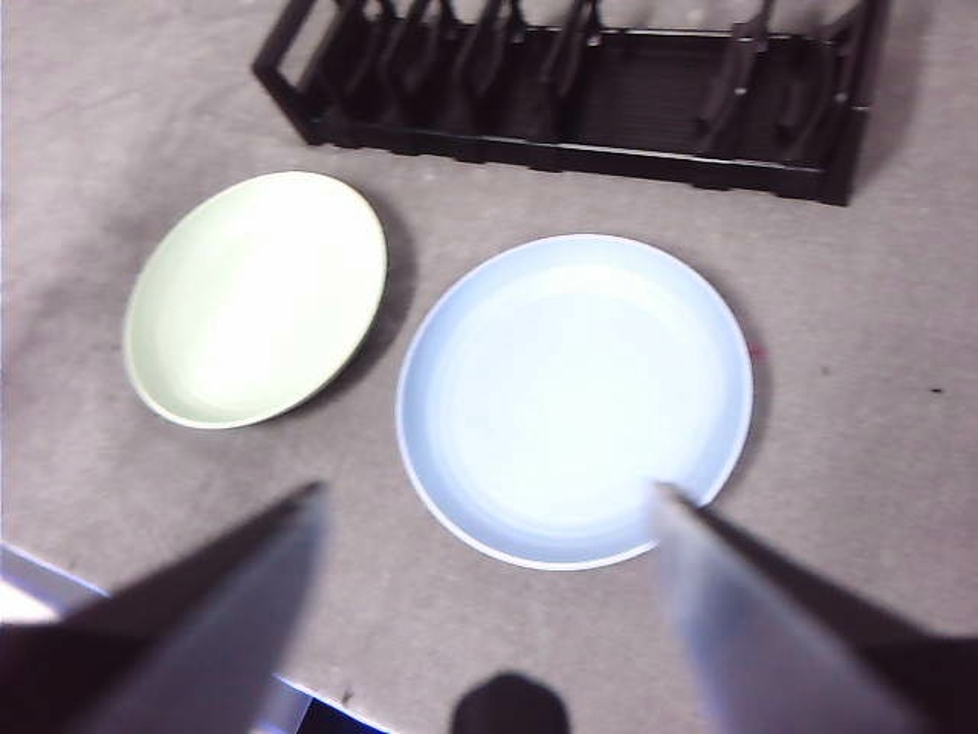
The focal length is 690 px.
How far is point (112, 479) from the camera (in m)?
0.472
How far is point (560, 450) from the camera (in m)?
0.394
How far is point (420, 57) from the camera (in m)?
0.510
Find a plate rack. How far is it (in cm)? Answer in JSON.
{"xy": [581, 86], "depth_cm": 48.6}
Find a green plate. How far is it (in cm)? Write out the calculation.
Pixel: (255, 295)
Edges: (149, 408), (361, 196)
Size in the image = √((361 − 149)² + (408 − 196)²) = 300 px
Physical size ≈ 20.0 cm
Distance from the camera = focal length × physical size ÷ size in the image = 690 × 20.0 ÷ 300 = 46.0 cm
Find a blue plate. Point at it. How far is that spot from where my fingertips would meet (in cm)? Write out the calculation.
Where the fingertips would meet: at (500, 497), depth ≈ 13.4 cm
Blue plate: at (575, 396), depth ≈ 40.5 cm
Ahead = object depth − fingertip depth = 40.5 − 13.4 = 27.1 cm
Right of the fingertips ≈ 4.4 cm
Down from the fingertips ≈ -0.7 cm
Straight-line distance = √(ahead² + right² + down²) = √(27.1² + 4.4² + (-0.7)²) = 27.5 cm
